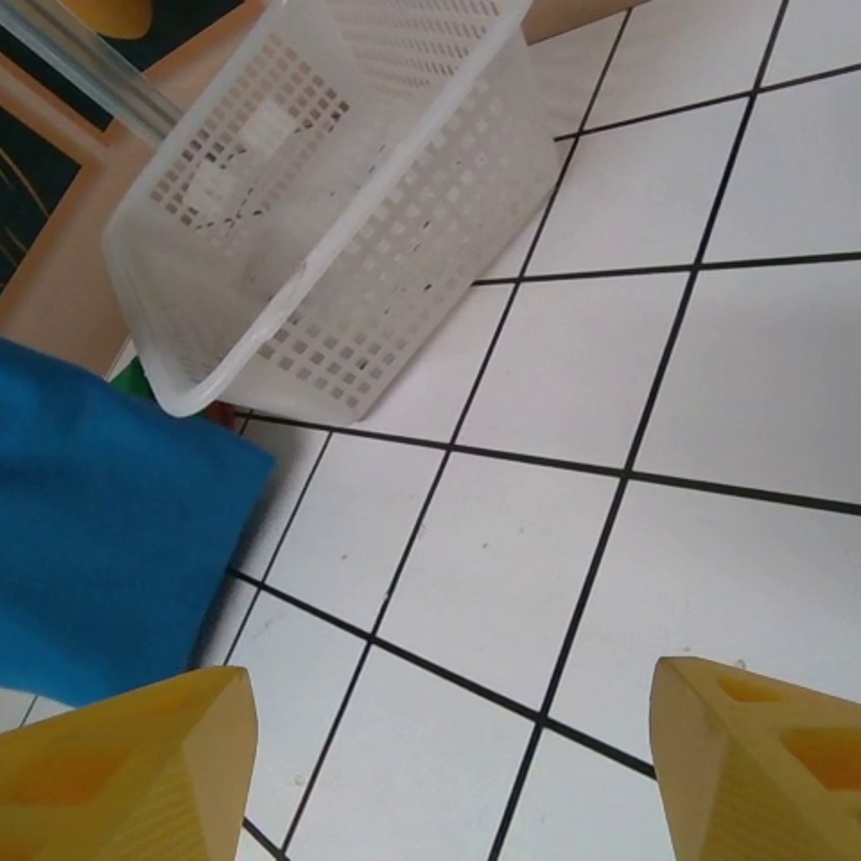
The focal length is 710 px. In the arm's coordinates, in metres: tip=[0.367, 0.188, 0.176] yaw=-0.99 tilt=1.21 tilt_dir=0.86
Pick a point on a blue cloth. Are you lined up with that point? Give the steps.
Blue cloth: at (22, 521)
Going straight down, the gripper lands at: (799, 844)
Error right in the picture ~ -0.271 m
Error up in the picture ~ 0.143 m
Picture right, in the arm's axes = (cos(yaw), sin(yaw)) = (cos(-0.99), sin(-0.99)) = (0.549, -0.836)
Picture up, in the arm's axes = (-sin(yaw), cos(yaw)) = (0.836, 0.549)
Move = error right * picture right + error up * picture up = -0.271 * (0.549, -0.836) + 0.143 * (0.836, 0.549) = (-0.029, 0.305) m
Target = tip + move = (0.367, 0.188) + (-0.029, 0.305) = (0.338, 0.493) m
Length of the move = sqrt((-0.029)**2 + 0.305**2) = 0.306 m
Lined up (within 0.02 m)? 0.306 >= 0.02, so no
